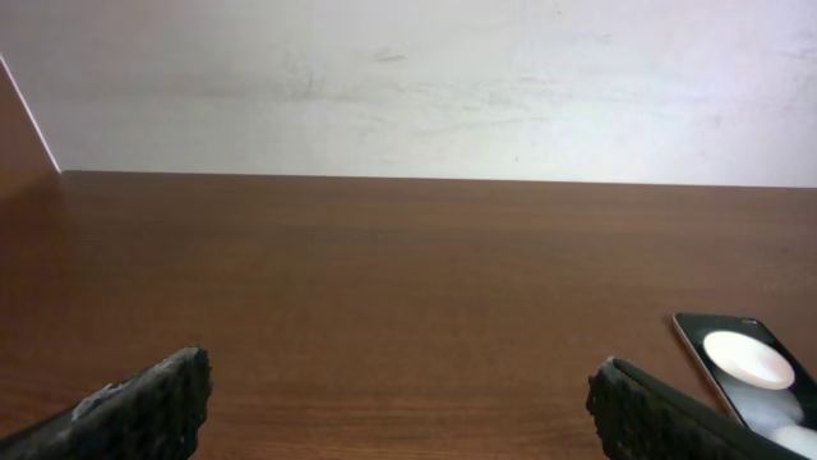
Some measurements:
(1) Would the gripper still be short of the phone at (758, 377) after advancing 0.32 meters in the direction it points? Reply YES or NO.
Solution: NO
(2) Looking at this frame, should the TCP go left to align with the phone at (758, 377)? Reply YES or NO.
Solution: NO
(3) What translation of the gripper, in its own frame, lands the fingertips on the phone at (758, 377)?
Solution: 0.253 meters right, 0.153 meters down and 0.150 meters forward
